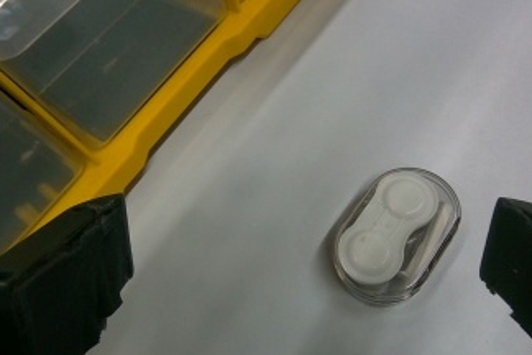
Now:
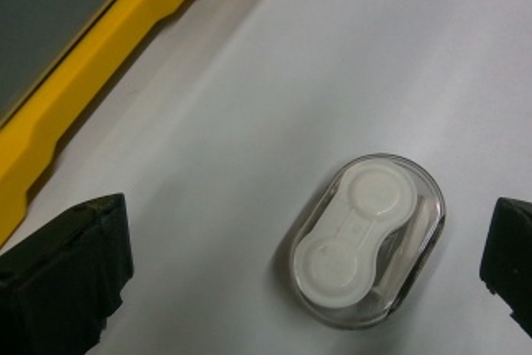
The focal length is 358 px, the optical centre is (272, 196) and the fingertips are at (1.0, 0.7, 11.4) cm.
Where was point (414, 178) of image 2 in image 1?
[436, 188]
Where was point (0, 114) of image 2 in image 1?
[114, 127]
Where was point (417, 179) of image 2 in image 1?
[439, 189]
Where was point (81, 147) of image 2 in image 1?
[165, 156]
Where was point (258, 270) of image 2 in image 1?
[307, 256]
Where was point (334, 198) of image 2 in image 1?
[371, 200]
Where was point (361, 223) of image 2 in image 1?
[392, 220]
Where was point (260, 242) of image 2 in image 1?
[309, 234]
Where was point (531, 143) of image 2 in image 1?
out of view
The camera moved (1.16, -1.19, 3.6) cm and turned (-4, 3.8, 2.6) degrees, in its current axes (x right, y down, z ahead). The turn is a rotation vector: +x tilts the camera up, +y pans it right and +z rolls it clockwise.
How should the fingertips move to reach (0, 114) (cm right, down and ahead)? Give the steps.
Same point in image 1: (114, 127)
Lens distortion: small
Without the rotation = (114, 127) rotated by (4, -3.8, -2.6) degrees = (78, 106)
Disparity in x = 78 − 0 = 78 px
Pixels from centre = 78 − 272 = -194 px
Depth = (focal length × move right − pixels from centre × move ahead) / disparity = (358 × 1.16 − (-194) × 3.6) / 78 = (415.28 − (-698.4)) / 78 = 1113.68 / 78 = 14.3 cm
Right of the camera = (x − centre x) × depth / focal length = (0 − 272) × 14.3 / 358 = -10.9 cm
Down from the camera = (y − centre y) × depth / focal length = (114 − 196) × 14.3 / 358 = -3.3 cm
From the fingertips = (right, down, depth) − fingertips = (-10.9, -3.3, 14.3) − (1.0, 0.7, 11.4) = (-11.9, -4.0, 2.9) cm
Is that point where the fingertips would close? no
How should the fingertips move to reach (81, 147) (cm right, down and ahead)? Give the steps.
Same point in image 1: (165, 156)
Lens distortion: small
Without the rotation = (165, 156) rotated by (4, -3.8, -2.6) degrees = (135, 135)
Disparity in x = 135 − 81 = 54 px
Pixels from centre = 135 − 272 = -137 px
Depth = (focal length × move right − pixels from centre × move ahead) / disparity = (358 × 1.16 − (-137) × 3.6) / 54 = (415.28 − (-493.2)) / 54 = 908.48 / 54 = 16.8 cm
Right of the camera = (x − centre x) × depth / focal length = (81 − 272) × 16.8 / 358 = -9.0 cm
Down from the camera = (y − centre y) × depth / focal length = (147 − 196) × 16.8 / 358 = -2.3 cm
From the fingertips = (right, down, depth) − fingertips = (-9.0, -2.3, 16.8) − (1.0, 0.7, 11.4) = (-10.0, -3.0, 5.4) cm
Is that point where the fingertips would close? no
